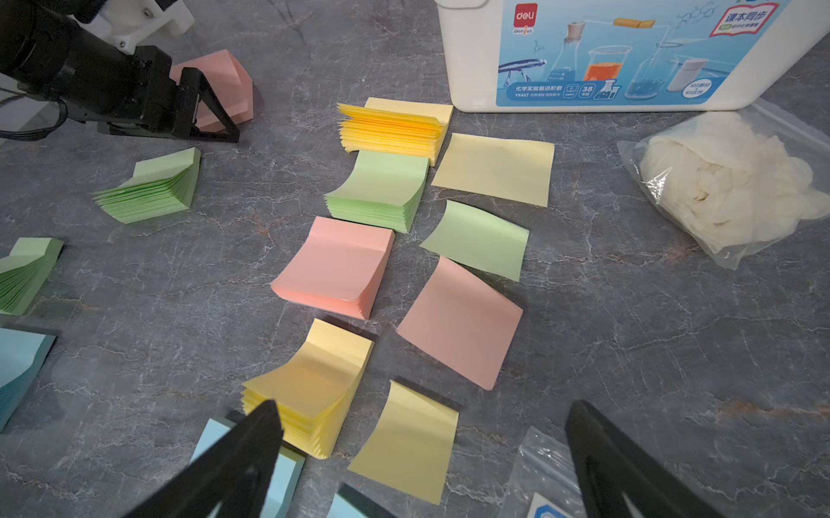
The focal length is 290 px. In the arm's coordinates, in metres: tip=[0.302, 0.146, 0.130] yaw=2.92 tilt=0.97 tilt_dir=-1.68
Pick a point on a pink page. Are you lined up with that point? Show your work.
Pink page: pixel (459, 322)
Going straight down, the gripper lands at: (452, 421)
Offset right in the image ≈ 0.009 m
Offset up in the image ≈ 0.061 m
Image right, in the arm's axes = (cos(yaw), sin(yaw)) = (cos(2.92), sin(2.92)) = (-0.976, 0.220)
Image up, in the arm's axes = (-sin(yaw), cos(yaw)) = (-0.220, -0.976)
Move = offset right × image right + offset up × image up = 0.009 × (-0.976, 0.220) + 0.061 × (-0.220, -0.976) = (-0.022, -0.058) m
New position = tip + move = (0.302, 0.146) + (-0.022, -0.058) = (0.280, 0.088) m
Distance to move = √((-0.022)² + (-0.058)²) = 0.062 m
Lined up (within 0.02 m)? 0.062 ≥ 0.02, so no
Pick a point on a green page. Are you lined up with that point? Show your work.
Green page: pixel (482, 241)
Going straight down, the gripper lands at: (452, 421)
Offset right in the image ≈ 0.031 m
Offset up in the image ≈ 0.125 m
Image right, in the arm's axes = (cos(yaw), sin(yaw)) = (cos(2.92), sin(2.92)) = (-0.976, 0.220)
Image up, in the arm's axes = (-sin(yaw), cos(yaw)) = (-0.220, -0.976)
Move = offset right × image right + offset up × image up = 0.031 × (-0.976, 0.220) + 0.125 × (-0.220, -0.976) = (-0.058, -0.115) m
New position = tip + move = (0.302, 0.146) + (-0.058, -0.115) = (0.244, 0.031) m
Distance to move = √((-0.058)² + (-0.115)²) = 0.129 m
Lined up (within 0.02 m)? 0.129 ≥ 0.02, so no
